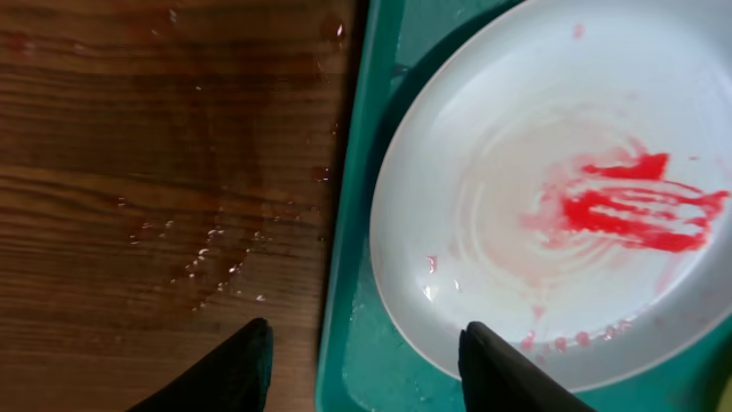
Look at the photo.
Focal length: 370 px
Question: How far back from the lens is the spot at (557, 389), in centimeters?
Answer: It's roughly 6.2 centimeters from the lens.

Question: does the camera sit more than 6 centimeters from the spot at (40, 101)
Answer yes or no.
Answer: yes

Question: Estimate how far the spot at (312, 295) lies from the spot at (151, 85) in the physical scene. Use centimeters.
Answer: It's about 11.4 centimeters.

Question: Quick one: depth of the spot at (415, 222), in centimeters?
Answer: It's 16.8 centimeters away.

